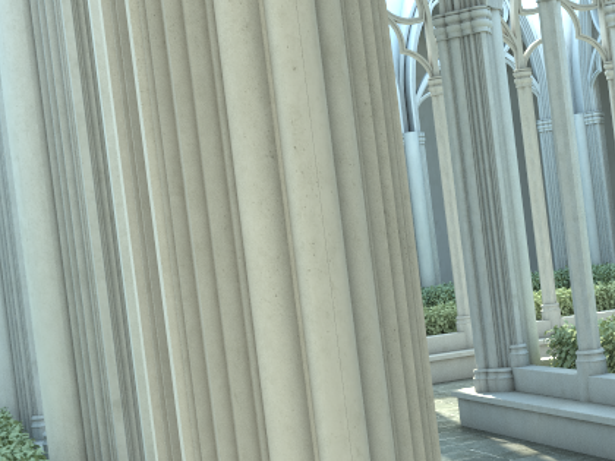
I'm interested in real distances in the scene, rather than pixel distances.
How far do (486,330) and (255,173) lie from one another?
976cm

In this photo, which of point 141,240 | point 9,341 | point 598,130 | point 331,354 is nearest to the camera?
point 331,354

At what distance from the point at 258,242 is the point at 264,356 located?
29 centimetres

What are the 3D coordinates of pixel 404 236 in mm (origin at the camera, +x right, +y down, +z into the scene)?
(260, 17, 3504)

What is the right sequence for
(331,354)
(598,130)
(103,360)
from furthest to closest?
(598,130) > (103,360) > (331,354)

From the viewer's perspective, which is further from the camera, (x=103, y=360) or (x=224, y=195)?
(x=103, y=360)

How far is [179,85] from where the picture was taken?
330 centimetres

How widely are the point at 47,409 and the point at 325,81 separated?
4187 mm

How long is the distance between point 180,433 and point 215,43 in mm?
1006

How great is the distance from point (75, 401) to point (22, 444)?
186 cm

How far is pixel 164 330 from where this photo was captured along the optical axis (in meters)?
3.71

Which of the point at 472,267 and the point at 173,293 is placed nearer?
the point at 173,293

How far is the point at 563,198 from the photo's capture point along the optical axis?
37.1ft

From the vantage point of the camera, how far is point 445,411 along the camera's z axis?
14.3 metres

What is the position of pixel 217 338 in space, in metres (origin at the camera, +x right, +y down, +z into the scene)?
(-0.23, 0.28, 3.29)

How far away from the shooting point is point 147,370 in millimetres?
3722

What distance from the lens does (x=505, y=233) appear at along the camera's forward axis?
12.6 metres

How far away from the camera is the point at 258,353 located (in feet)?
10.6

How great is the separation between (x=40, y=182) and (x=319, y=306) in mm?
4088

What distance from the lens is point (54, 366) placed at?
6927 millimetres

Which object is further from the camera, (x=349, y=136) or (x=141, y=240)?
(x=141, y=240)

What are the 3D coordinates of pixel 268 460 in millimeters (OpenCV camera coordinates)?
(-98, 580, 3252)

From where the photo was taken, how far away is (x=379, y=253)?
3402 mm
